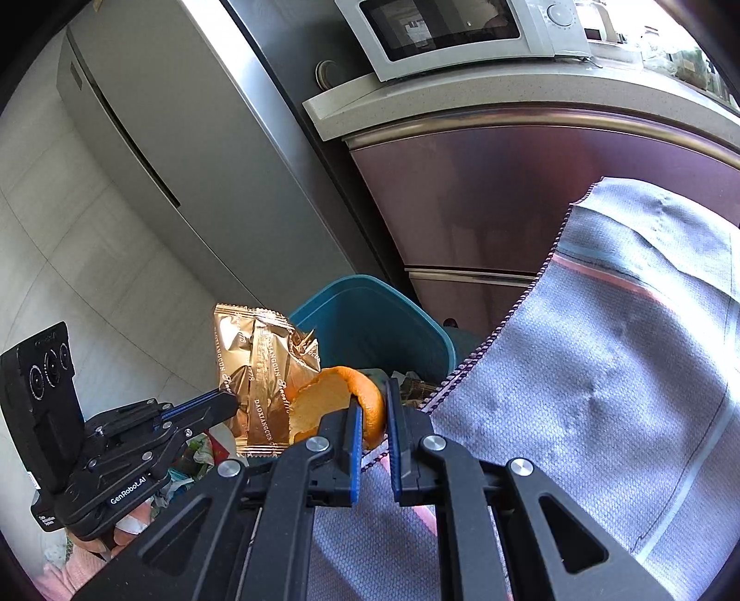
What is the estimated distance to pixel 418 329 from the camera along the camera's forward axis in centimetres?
25.1

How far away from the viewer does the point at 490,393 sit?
0.120m

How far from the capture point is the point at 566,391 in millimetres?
103

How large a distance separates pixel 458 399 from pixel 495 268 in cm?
46.7

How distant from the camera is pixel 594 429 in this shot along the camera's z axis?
8.7 cm

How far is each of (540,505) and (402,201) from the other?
514mm

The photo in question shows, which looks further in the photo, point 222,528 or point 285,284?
point 285,284

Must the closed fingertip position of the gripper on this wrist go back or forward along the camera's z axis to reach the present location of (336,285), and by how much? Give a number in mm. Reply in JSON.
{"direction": "forward", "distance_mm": 181}

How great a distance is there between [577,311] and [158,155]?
835 mm

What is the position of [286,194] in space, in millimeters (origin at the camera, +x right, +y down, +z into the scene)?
(-152, -226, 457)

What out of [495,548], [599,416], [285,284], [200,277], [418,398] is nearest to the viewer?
[495,548]

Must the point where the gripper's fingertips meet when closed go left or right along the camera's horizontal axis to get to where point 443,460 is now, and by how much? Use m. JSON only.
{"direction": "right", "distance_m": 0.019}

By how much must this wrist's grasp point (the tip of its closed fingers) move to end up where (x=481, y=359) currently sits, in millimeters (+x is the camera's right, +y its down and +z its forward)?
(54, -17, 5)

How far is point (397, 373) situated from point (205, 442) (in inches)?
51.69

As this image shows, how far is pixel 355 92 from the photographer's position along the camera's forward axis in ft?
1.446

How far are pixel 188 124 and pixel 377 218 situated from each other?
46.2cm

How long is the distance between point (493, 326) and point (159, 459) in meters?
0.698

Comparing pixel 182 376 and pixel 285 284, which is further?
pixel 182 376

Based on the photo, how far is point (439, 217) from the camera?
486mm

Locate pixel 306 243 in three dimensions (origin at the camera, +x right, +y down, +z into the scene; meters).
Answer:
(-0.135, -0.159, 0.561)

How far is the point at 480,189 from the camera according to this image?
39.5 centimetres

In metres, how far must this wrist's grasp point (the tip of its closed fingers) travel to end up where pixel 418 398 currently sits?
0.192

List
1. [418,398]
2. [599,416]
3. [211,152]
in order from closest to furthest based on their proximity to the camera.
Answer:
[599,416], [418,398], [211,152]

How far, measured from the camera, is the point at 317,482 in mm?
67

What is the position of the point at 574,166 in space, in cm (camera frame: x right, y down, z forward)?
(28.2, -21.5, 27.6)

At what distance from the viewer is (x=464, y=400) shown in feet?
0.410

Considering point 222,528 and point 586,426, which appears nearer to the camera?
point 222,528
